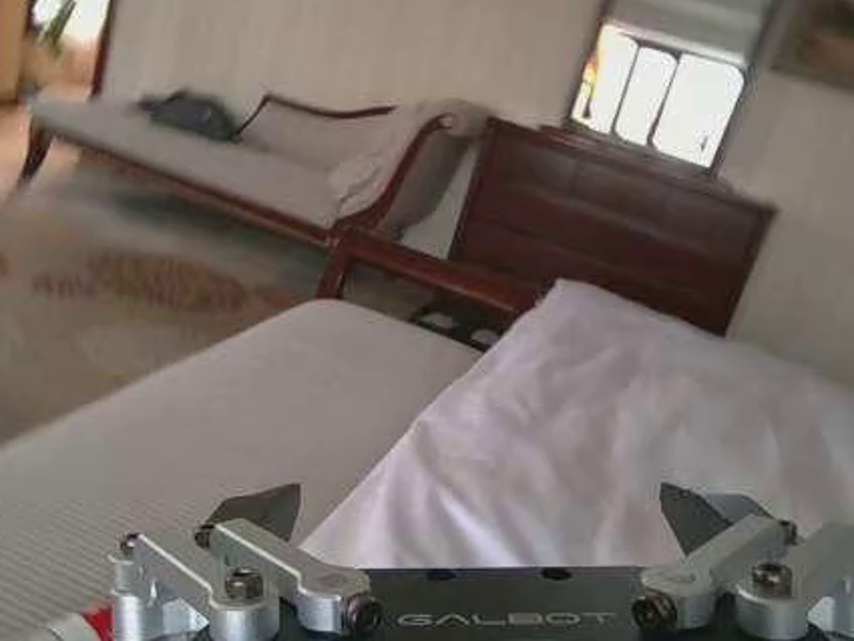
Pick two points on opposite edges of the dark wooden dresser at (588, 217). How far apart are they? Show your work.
Physical size: about 113.0 cm
Edges: (471, 185), (752, 263)
Size in pixels = sqrt((752 - 471)^2 + (263 - 185)^2) = 292 px
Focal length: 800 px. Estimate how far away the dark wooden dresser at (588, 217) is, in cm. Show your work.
Depth = focal length * physical size / size in pixels = 800 * 113.0 / 292 = 309.6 cm
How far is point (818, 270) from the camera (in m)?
3.388
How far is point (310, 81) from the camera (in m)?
3.778
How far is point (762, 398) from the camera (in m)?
1.303
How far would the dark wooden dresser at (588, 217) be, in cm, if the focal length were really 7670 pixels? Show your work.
Depth = focal length * physical size / size in pixels = 7670 * 113.0 / 292 = 2968.2 cm
